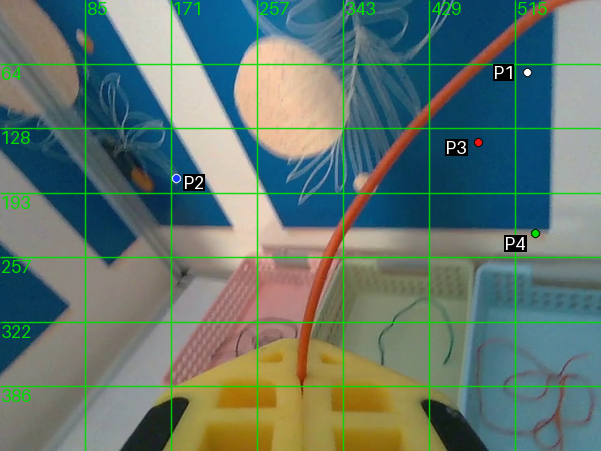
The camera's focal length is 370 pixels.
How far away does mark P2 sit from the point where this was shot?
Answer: 73.3 centimeters
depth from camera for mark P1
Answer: 36.0 centimeters
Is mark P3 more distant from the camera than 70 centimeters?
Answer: nope
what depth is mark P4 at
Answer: 47.3 centimeters
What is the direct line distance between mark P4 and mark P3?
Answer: 15.2 centimeters
